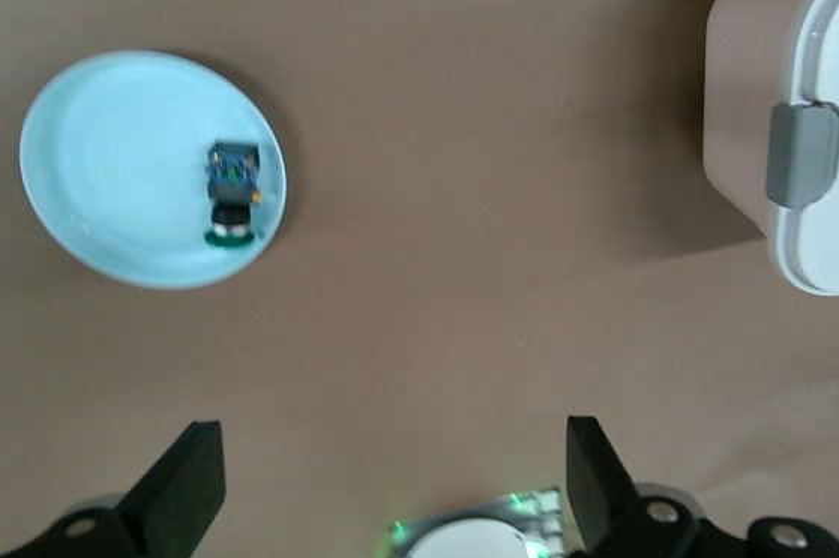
the light blue dish real width = 0.185 meters
depth of the light blue dish = 0.431 meters
